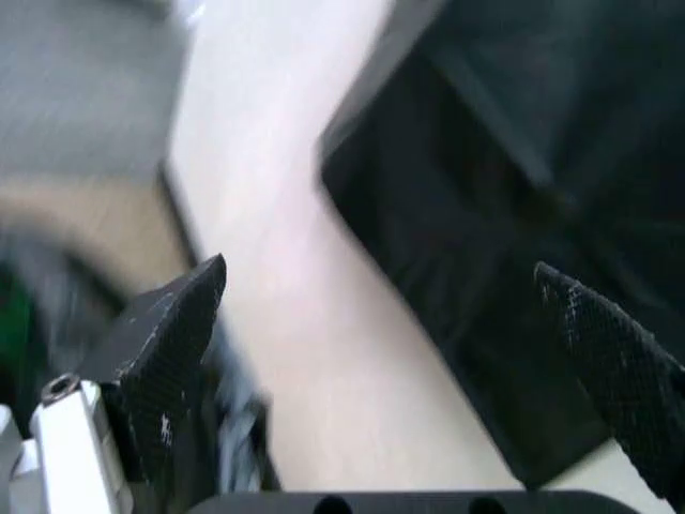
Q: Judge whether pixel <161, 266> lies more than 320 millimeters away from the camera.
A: yes
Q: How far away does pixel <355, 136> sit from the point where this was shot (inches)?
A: Depth: 10.4 inches.
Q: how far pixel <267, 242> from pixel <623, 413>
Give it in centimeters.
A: Around 45.6 centimeters, point to point.
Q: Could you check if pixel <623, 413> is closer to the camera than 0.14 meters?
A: yes
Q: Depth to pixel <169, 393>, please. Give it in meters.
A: It's 0.084 meters away.
